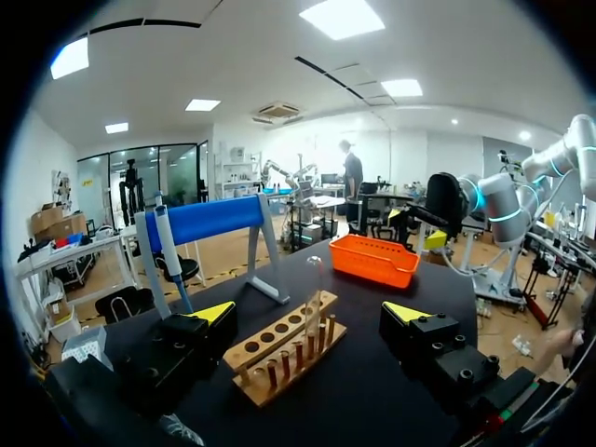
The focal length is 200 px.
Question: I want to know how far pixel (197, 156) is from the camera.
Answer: Around 5.013 m.

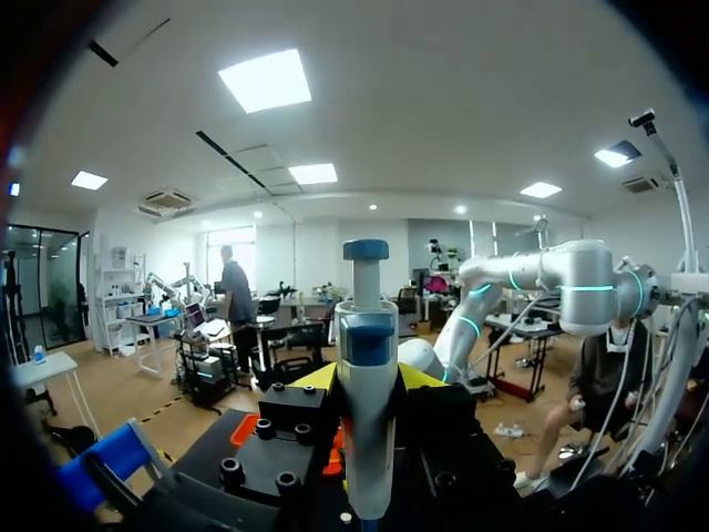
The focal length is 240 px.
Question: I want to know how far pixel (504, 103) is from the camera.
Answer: Around 1.307 m.

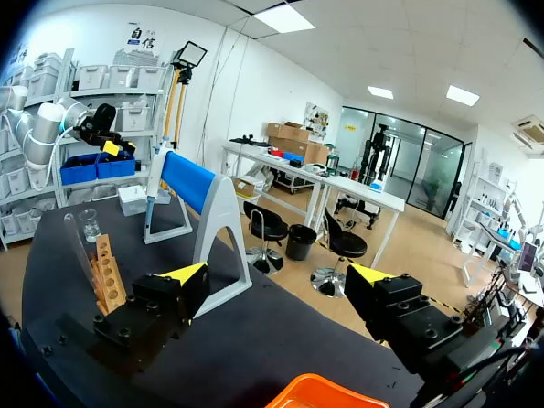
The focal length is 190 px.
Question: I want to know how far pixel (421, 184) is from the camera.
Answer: Around 4.176 m.

